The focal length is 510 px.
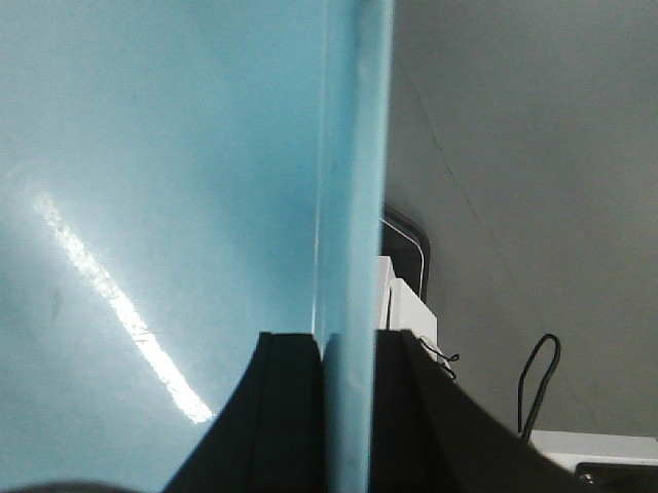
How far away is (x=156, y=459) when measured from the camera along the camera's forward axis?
0.202m

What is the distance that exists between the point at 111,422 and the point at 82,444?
15mm

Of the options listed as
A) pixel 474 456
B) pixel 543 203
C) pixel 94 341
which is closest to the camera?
pixel 474 456

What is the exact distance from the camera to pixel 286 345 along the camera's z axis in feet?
0.341

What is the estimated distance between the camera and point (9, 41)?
0.166m

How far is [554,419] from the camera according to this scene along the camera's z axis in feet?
4.049

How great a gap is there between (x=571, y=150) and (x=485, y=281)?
293mm

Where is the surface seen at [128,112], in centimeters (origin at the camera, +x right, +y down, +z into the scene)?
(-6.9, -4.0, 17.3)

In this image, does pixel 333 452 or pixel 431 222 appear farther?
pixel 431 222

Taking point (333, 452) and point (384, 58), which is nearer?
point (333, 452)

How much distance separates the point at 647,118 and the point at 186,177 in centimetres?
106.6

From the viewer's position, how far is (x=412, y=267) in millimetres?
1278

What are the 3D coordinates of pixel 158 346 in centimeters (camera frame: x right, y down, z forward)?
(-6.4, 4.4, 18.9)

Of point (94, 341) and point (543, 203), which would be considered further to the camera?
point (543, 203)

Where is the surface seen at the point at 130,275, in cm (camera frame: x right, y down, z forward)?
(-7.2, 1.7, 18.4)

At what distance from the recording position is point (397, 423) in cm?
8.1

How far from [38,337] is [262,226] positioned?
9.4 centimetres

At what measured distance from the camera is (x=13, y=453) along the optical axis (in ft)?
0.642

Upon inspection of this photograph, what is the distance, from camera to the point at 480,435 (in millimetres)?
74

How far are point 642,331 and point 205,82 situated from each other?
116.1cm

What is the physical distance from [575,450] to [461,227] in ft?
1.470

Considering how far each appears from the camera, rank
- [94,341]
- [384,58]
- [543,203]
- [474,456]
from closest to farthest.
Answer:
[474,456], [384,58], [94,341], [543,203]

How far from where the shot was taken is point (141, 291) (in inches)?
7.28
